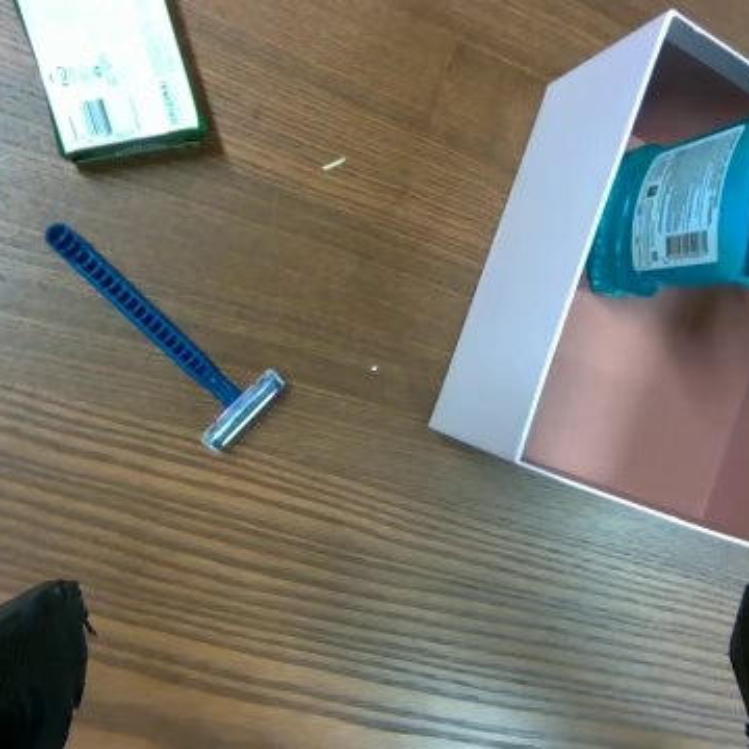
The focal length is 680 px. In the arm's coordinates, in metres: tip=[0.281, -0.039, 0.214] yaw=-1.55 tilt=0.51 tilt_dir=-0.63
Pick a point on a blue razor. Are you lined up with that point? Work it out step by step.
Blue razor: pixel (248, 404)
Spot straight below the gripper: (251, 424)
Gap right in the picture ≈ -0.002 m
Gap up in the picture ≈ 0.009 m
Picture right, in the arm's axes = (cos(yaw), sin(yaw)) = (cos(-1.55), sin(-1.55)) = (0.021, -1.000)
Picture up, in the arm's axes = (-sin(yaw), cos(yaw)) = (1.000, 0.021)
Move = gap right × picture right + gap up × picture up = -0.002 × (0.021, -1.000) + 0.009 × (1.000, 0.021) = (0.009, 0.002) m
Target = tip + move = (0.281, -0.039) + (0.009, 0.002) = (0.290, -0.037) m
Length of the move = √(0.009² + 0.002²) = 0.009 m
Lined up (within 0.02 m)? 0.009 < 0.02, so yes
